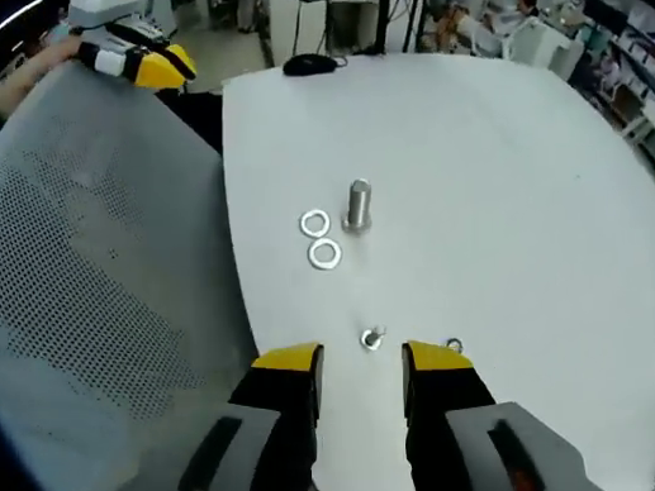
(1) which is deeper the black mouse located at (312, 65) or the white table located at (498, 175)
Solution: The black mouse
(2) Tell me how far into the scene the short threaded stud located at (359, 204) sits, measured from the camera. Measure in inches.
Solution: ~9.9 inches
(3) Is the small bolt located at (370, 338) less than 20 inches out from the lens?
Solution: Yes
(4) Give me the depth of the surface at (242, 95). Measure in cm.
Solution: ~44.6 centimetres
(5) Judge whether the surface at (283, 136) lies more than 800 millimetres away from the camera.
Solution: No
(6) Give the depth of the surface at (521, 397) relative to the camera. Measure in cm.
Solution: ~19.9 centimetres
